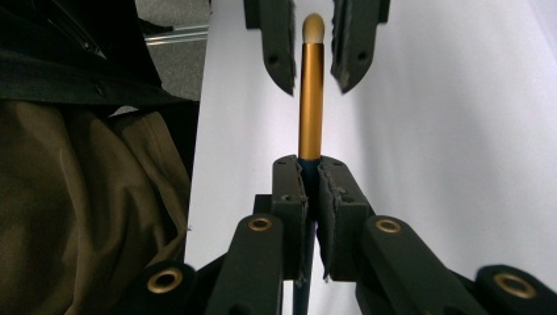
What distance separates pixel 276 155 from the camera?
0.659 ft

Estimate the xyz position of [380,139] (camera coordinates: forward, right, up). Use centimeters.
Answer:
(19.5, 7.0, 1.2)

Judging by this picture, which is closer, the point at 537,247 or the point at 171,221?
the point at 537,247

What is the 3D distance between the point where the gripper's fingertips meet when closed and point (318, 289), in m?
0.087

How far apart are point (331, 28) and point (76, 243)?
0.281m

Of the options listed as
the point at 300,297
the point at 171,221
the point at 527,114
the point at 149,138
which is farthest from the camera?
the point at 149,138

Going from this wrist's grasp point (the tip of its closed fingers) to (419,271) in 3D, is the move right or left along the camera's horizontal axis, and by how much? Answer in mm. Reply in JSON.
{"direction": "right", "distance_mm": 18}

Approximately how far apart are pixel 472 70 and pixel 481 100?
0.027 meters

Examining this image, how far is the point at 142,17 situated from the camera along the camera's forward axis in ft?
3.930

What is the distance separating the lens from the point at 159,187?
28.8cm

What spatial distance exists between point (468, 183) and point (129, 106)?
37.8 cm

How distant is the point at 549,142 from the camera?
0.179 metres

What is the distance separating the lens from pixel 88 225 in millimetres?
236

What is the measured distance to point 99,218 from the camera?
248 mm

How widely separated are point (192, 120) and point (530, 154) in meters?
0.342

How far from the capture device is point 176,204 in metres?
0.284

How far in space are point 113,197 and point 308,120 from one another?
244mm

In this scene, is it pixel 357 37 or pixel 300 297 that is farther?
pixel 300 297

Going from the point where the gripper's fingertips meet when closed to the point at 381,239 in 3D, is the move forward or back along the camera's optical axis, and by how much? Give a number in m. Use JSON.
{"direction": "back", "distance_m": 0.049}

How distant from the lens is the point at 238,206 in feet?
0.621

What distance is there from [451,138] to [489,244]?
69mm

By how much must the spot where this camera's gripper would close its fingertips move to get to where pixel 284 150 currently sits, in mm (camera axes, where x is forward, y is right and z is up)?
(89, -4, 12)

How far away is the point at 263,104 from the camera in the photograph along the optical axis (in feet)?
0.720

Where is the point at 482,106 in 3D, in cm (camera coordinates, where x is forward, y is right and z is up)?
(19.5, 14.1, 3.5)

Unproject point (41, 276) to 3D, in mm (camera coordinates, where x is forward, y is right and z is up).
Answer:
(220, -184, -92)

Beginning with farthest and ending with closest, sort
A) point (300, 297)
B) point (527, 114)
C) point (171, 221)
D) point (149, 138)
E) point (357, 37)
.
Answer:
point (149, 138) → point (171, 221) → point (527, 114) → point (300, 297) → point (357, 37)

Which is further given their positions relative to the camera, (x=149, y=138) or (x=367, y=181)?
(x=149, y=138)
